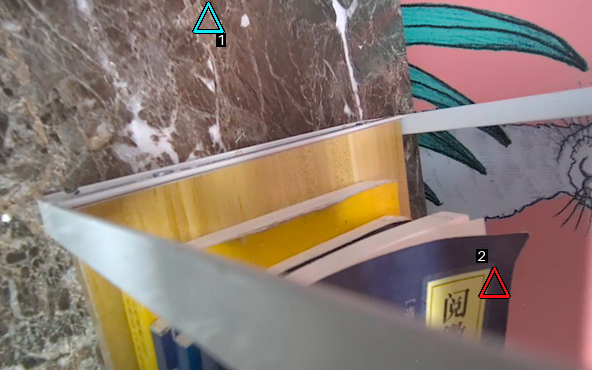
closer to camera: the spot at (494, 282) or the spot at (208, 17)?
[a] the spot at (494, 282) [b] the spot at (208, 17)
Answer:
[a] the spot at (494, 282)
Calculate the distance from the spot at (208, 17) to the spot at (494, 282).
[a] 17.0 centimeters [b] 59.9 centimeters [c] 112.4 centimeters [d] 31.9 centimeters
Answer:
[a] 17.0 centimeters
